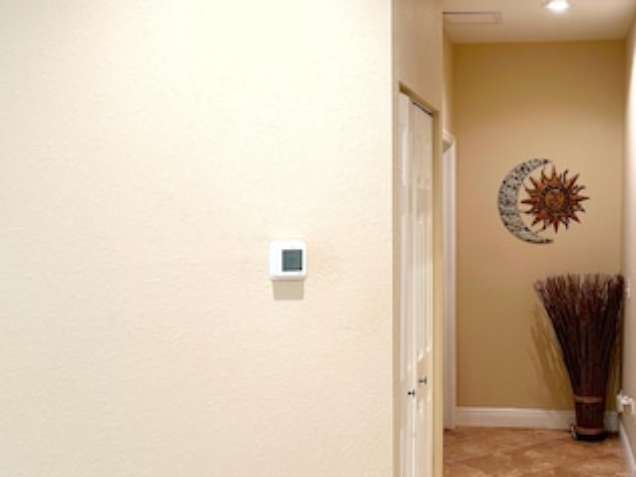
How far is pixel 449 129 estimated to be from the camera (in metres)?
6.26

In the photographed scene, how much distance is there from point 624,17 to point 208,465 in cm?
388

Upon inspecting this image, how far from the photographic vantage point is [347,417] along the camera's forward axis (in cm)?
283

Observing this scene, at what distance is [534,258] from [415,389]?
308 centimetres

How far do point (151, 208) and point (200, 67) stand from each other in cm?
39

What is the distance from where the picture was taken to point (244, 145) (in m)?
2.68

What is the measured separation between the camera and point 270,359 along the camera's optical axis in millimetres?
2724

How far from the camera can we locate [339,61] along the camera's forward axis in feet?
9.13

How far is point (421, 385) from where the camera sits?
3.64 meters

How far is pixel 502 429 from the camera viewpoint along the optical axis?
20.8 feet

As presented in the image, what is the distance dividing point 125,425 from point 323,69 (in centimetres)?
109

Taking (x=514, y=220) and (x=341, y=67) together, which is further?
(x=514, y=220)

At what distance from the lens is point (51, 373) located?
2.45 meters

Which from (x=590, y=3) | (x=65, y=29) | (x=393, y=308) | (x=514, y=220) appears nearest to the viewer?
(x=65, y=29)

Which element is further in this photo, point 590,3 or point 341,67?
point 590,3

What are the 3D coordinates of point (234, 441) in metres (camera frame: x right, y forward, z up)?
(-0.22, 2.68, -0.55)

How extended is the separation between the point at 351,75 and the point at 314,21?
0.59 feet

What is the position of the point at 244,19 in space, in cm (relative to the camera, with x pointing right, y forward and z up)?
(-19, 267, 59)

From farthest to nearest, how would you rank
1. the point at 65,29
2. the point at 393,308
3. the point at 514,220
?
1. the point at 514,220
2. the point at 393,308
3. the point at 65,29

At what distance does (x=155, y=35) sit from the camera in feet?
8.42

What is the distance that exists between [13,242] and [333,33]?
1.03m

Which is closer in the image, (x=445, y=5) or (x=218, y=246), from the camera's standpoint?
(x=218, y=246)

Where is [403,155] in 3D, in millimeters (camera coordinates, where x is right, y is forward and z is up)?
(279, 3162, 268)
